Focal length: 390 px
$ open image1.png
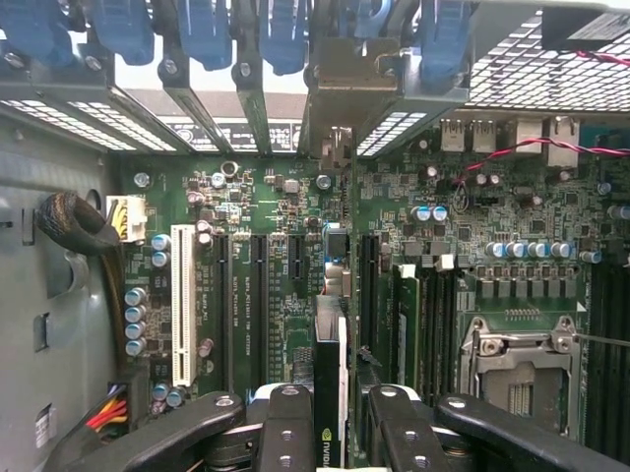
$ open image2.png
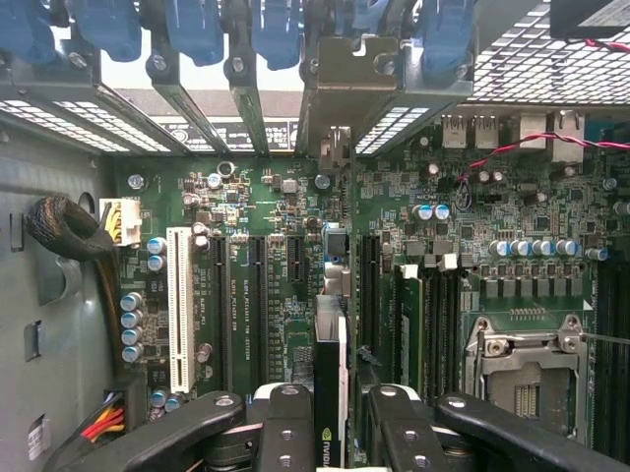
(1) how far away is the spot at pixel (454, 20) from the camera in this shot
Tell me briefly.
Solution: Maybe 91 mm.
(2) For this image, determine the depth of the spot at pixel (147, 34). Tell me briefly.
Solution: Around 97 mm.
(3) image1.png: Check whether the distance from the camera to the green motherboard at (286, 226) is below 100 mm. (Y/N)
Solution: N.
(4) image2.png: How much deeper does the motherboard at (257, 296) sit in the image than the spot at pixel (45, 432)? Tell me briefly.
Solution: It's 57 mm farther away.
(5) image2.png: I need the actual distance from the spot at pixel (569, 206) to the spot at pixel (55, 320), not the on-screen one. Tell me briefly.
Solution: ~273 mm
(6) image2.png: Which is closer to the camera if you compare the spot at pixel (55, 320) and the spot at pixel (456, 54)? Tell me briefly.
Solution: The spot at pixel (456, 54) is closer.
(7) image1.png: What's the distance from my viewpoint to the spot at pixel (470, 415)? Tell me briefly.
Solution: Depth: 94 mm.
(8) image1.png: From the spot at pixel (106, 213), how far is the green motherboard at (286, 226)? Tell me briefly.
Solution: Just about 95 mm.
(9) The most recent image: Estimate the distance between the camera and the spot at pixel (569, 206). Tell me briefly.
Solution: Approximately 226 mm.
